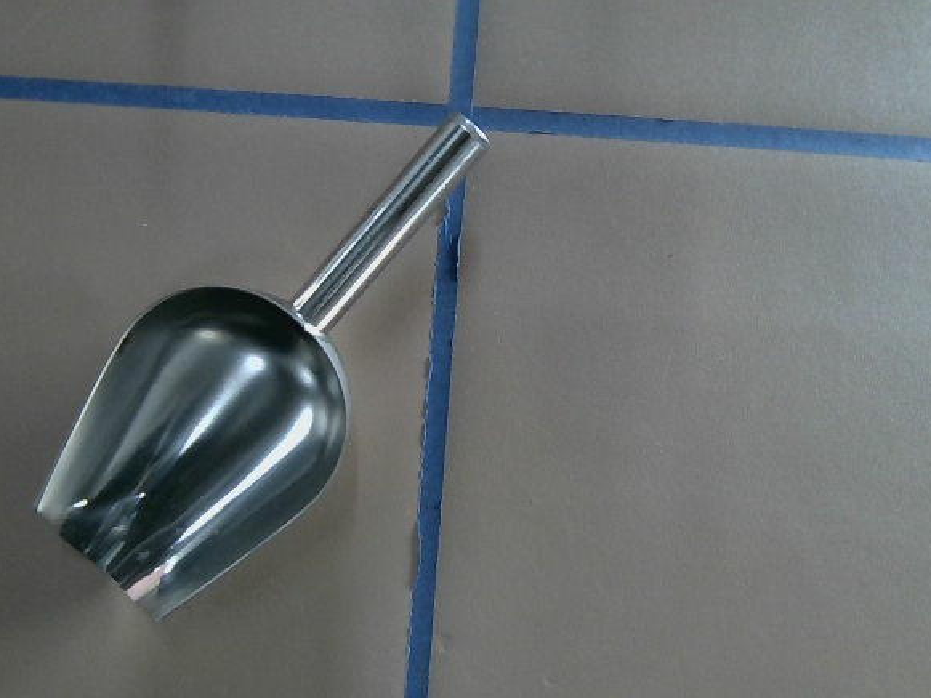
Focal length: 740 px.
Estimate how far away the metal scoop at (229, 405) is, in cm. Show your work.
Real span ≈ 22.2 cm
Edges: (83, 552), (472, 164)
Span in the image = √((472 − 83)² + (552 − 164)²) = 549 px
Depth = focal length × real span / span in the image = 740 × 22.2 / 549 = 29.9 cm
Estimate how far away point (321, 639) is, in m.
0.325
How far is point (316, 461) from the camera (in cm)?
29.4
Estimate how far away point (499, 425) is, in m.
0.324
